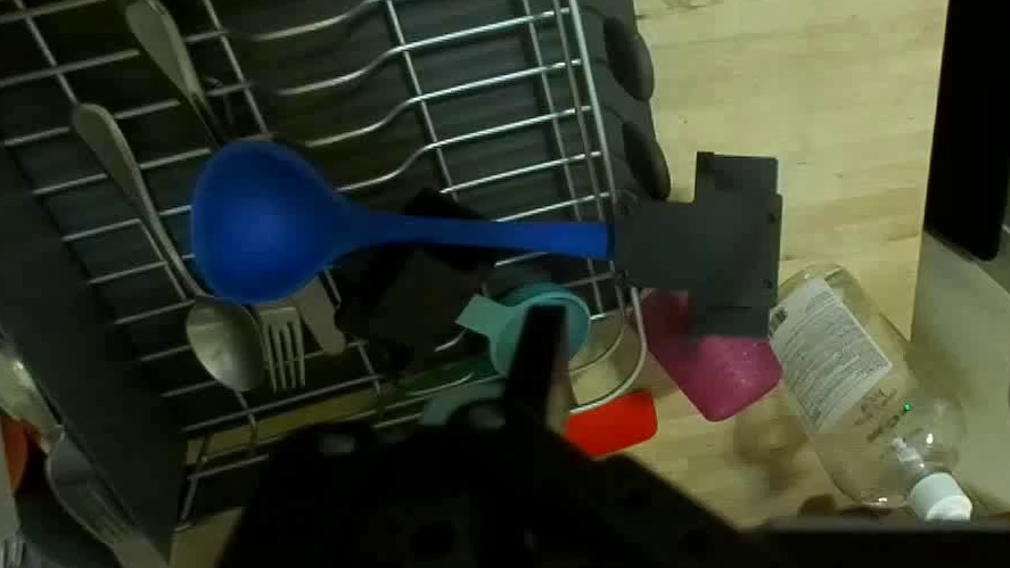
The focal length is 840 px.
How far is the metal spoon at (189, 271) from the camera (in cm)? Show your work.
True span ≈ 18.8 cm
Edge pixels: (100, 106), (252, 387)
Span in the image = √((252 − 100)² + (387 − 106)²) = 319 px
Distance from the camera = focal length × true span / span in the image = 840 × 18.8 / 319 = 49.5 cm
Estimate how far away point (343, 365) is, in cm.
57.4
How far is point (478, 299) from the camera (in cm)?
50.6
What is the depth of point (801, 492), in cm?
79.9
